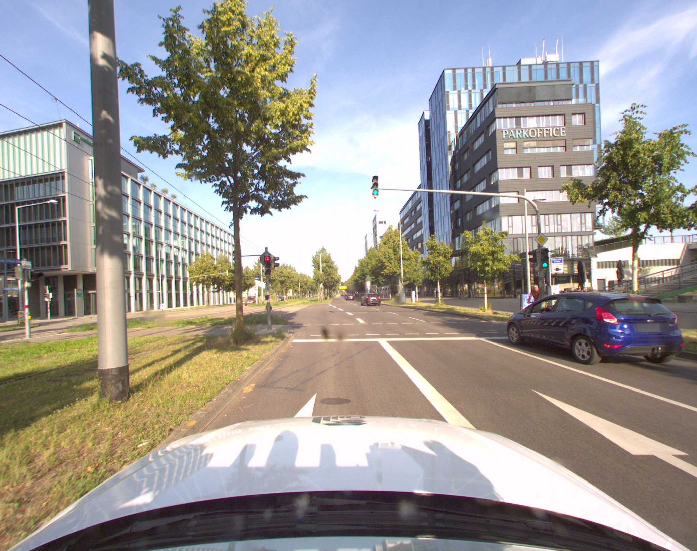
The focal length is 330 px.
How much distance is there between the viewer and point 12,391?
501 cm

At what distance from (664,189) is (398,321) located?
10.6 m

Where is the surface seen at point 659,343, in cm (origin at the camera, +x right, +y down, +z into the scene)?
(532, 117, 580)

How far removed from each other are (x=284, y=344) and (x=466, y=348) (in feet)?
16.5

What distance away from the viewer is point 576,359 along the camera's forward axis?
23.8 ft

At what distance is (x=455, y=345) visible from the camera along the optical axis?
30.3 feet

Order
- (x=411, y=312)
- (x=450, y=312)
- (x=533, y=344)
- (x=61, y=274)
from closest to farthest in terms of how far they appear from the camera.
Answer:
(x=533, y=344) < (x=450, y=312) < (x=411, y=312) < (x=61, y=274)

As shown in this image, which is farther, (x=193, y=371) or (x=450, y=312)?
(x=450, y=312)

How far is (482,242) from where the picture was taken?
19430 mm

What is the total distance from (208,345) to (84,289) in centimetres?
5822

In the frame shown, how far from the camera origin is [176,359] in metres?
7.14

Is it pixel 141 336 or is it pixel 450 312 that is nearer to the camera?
pixel 141 336

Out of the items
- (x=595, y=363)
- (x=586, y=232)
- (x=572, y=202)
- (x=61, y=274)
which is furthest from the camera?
(x=61, y=274)

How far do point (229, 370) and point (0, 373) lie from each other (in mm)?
4865

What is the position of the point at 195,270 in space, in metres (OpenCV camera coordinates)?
(-30.13, -0.93, 62.55)

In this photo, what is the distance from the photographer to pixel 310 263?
60.6 m

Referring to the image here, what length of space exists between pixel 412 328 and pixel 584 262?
123 ft

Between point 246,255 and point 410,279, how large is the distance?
87.3 ft

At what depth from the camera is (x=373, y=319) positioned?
1852 cm

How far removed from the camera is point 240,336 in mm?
9351

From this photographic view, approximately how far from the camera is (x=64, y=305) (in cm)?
5266

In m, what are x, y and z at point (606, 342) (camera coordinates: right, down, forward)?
(4.83, 1.26, 6.31)

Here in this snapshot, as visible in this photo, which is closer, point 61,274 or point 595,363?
point 595,363
